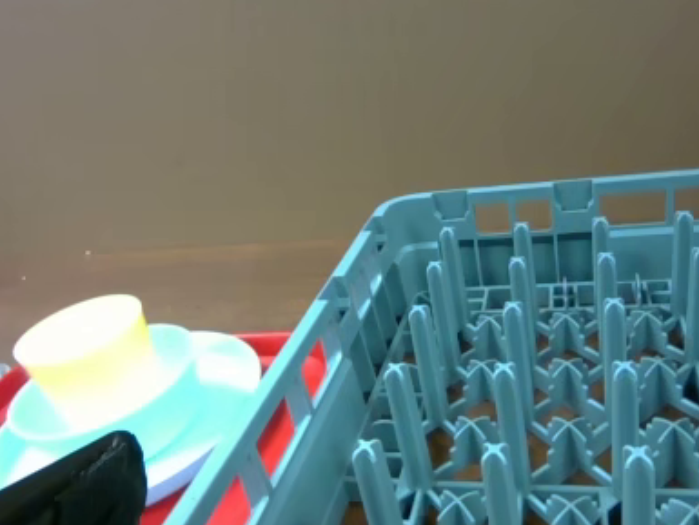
Between the spot at pixel (204, 498) and the cup at (82, 353), the greater distance from the camera belongs to the cup at (82, 353).
The scene depth at the rack at (670, 373) is 329 millimeters.
Relative to the camera, the spot at pixel (131, 367) sits at a depth of 384 millimeters.
The depth of the spot at pixel (313, 184) exceeds that of the spot at pixel (198, 520) by 459 millimeters.
